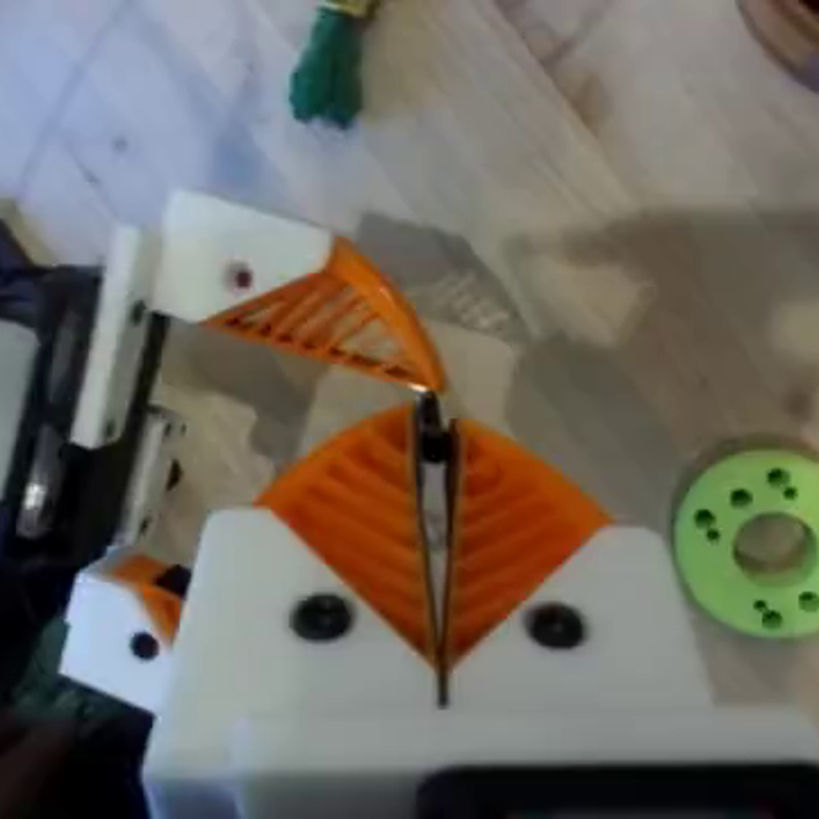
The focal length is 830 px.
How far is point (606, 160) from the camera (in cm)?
39.6
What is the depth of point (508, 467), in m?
0.172
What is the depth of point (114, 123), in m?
0.448
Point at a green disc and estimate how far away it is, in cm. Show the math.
Location: (767, 487)
Edge pixels: (733, 627), (815, 462)
Size in pixels = √((815 - 733)² + (627 - 462)²) = 184 px
Physical size ≈ 8.8 cm
Distance = focal length × physical size / size in pixels = 830 × 8.8 / 184 = 39.7 cm
